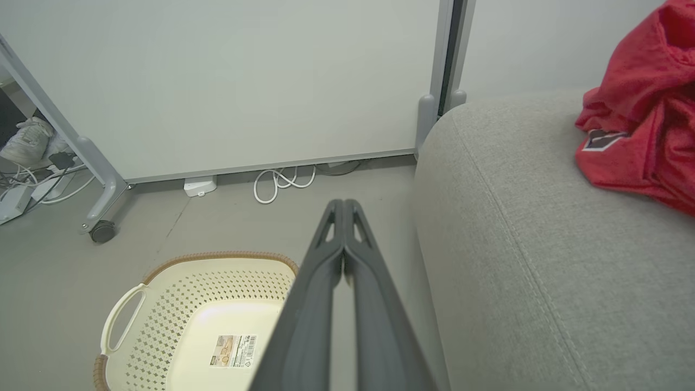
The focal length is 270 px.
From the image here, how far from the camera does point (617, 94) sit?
8.65 inches

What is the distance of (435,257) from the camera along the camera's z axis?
14.84 inches

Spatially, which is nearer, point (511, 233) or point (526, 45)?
point (511, 233)

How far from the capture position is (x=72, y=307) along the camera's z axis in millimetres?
599

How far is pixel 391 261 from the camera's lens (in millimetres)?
608

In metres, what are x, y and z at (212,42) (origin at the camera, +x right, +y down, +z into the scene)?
(-0.288, -0.325, 0.564)

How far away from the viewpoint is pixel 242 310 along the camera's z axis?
54.6 centimetres

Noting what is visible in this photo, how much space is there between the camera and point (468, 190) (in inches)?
12.06

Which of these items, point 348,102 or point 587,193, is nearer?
point 587,193

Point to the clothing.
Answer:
(646, 109)

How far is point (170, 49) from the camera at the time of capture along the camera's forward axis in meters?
0.57

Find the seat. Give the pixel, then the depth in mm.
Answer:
[532,228], 232 mm

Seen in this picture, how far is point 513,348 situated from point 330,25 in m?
0.61

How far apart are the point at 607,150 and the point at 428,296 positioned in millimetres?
410

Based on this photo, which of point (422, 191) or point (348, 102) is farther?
point (348, 102)

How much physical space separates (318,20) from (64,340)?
0.88 m

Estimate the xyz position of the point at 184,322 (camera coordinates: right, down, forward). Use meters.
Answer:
(-0.325, 0.262, 0.526)

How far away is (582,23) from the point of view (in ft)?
1.82

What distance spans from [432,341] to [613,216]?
373mm
